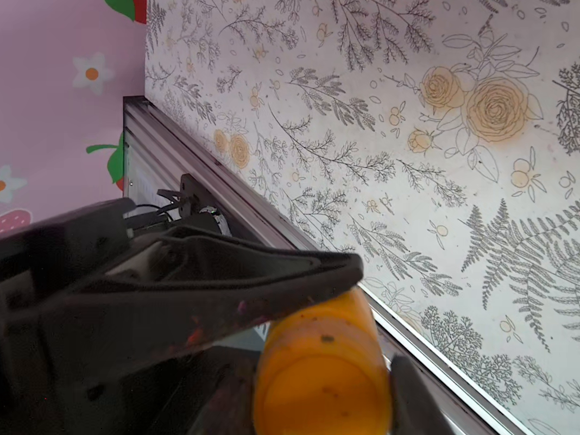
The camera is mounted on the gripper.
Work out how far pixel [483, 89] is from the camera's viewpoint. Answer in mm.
223mm
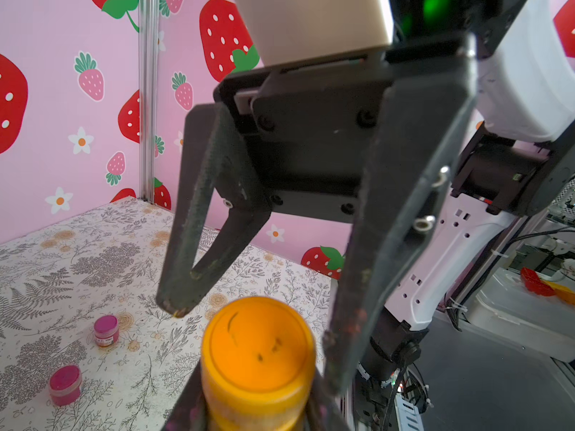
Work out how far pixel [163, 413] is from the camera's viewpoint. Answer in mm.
305mm
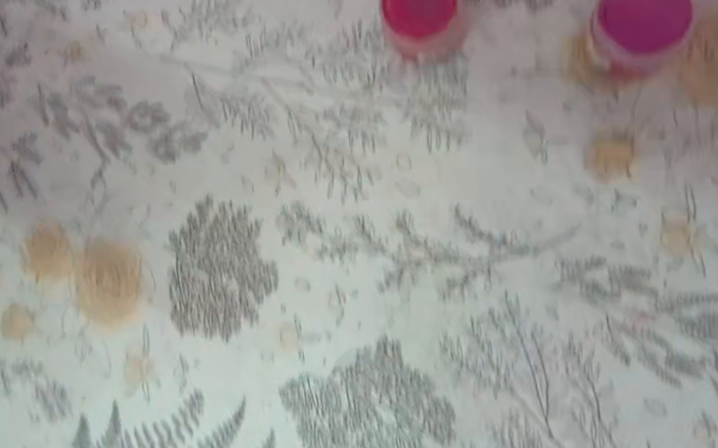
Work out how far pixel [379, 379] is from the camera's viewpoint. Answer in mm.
280mm
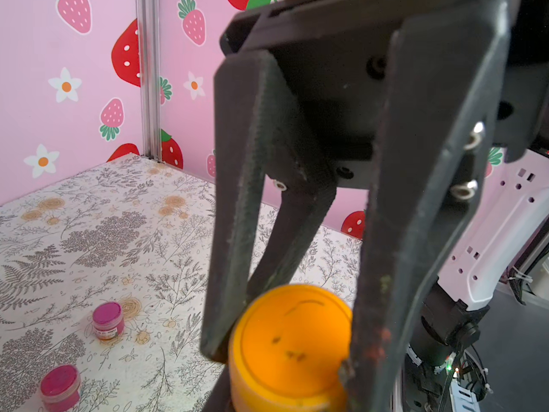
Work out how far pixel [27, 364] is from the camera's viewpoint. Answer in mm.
380mm
